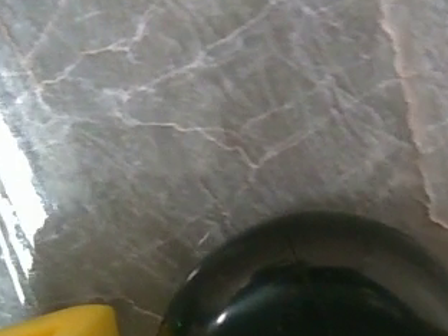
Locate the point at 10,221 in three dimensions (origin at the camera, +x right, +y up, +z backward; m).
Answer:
(-0.034, -0.009, -0.097)

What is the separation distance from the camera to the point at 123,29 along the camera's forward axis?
89mm

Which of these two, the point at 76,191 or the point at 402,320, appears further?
the point at 76,191

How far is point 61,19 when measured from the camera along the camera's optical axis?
3.53 inches

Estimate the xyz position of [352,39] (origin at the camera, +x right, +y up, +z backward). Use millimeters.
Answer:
(20, 20, -85)

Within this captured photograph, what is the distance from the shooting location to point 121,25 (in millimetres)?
89

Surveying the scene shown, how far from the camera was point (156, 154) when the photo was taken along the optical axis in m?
0.092

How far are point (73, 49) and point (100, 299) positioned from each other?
0.135ft

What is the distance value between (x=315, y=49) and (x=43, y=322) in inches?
2.28

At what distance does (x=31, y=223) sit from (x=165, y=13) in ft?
0.133

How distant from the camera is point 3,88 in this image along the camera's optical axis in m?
0.093

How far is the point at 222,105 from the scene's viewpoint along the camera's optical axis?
90 mm

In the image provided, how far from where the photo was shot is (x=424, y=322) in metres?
0.074

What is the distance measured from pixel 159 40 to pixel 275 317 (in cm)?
4.5

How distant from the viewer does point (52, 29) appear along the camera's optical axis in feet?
0.296

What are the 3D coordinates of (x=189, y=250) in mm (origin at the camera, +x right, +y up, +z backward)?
(-6, -13, -95)

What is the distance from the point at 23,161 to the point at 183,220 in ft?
0.090

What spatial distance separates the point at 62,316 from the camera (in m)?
0.090
